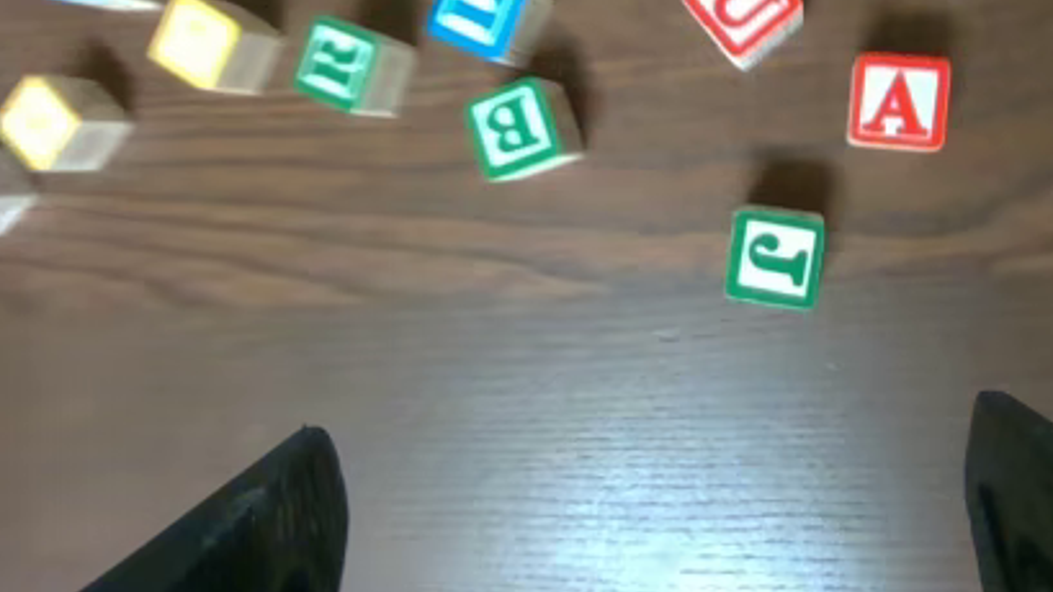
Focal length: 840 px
how wide is the cube at column 778, row 240, more than 2in?
No
